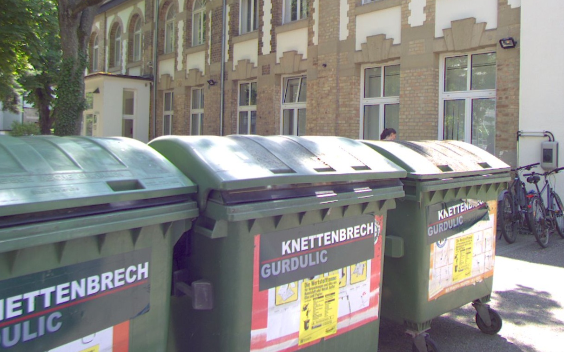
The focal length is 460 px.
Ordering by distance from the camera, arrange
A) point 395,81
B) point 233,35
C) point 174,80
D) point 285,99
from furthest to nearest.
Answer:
1. point 174,80
2. point 233,35
3. point 285,99
4. point 395,81

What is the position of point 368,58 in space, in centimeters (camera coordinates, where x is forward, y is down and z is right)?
(1087, -269, 206)

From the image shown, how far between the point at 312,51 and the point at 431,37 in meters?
3.41

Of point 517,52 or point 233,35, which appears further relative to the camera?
point 233,35

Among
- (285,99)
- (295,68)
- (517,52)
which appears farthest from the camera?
(285,99)

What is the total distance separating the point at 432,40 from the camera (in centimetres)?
971

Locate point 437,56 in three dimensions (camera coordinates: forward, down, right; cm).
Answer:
(979, -246, 332)

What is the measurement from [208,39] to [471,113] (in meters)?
9.51

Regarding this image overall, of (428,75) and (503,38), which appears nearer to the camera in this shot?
(503,38)

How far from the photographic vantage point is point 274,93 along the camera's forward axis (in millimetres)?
13370

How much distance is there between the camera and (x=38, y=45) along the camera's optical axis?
44.5 feet

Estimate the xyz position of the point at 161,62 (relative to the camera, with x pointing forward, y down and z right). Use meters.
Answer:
(18.26, -4.43, -4.90)

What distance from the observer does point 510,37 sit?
856cm

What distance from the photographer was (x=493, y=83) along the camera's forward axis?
961 cm

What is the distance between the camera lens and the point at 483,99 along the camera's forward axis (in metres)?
9.74

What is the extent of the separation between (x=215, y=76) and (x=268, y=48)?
2657 millimetres

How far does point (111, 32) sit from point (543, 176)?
20396mm

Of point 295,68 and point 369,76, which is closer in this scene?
point 369,76

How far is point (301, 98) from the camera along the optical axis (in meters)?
13.6

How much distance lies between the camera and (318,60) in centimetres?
1190

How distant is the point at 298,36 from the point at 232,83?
3188 mm

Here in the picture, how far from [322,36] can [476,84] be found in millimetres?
3999

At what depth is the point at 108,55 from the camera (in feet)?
71.9
